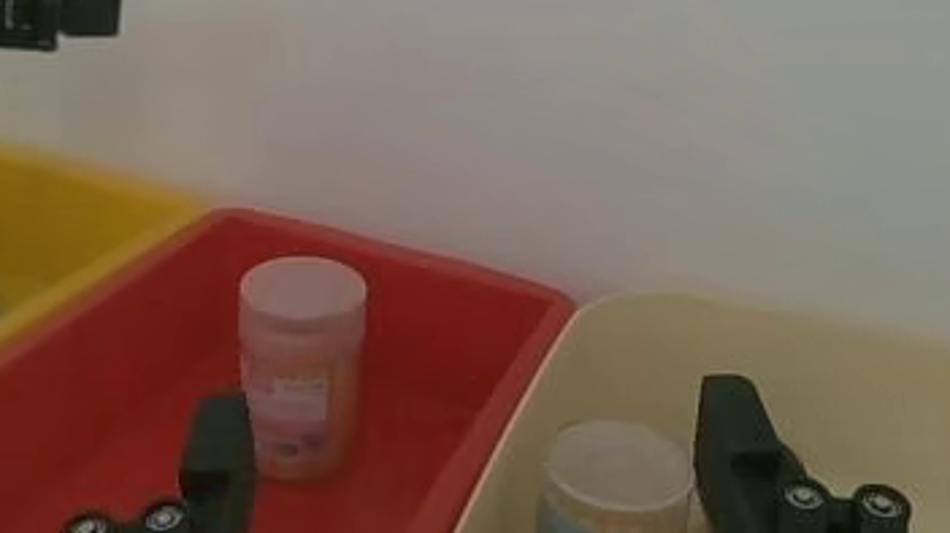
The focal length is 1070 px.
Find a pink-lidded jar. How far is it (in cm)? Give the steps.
Pixel: (304, 304)
Endpoints: (303, 258), (303, 477)
Size in the image = 477 - 258 = 219 px
True size ~ 9.0 cm
Depth = focal length * true size / size in the image = 1070 * 9.0 / 219 = 44.0 cm
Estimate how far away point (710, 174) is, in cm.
46.8
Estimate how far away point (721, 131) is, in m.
0.460
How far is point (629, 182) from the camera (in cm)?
48.2
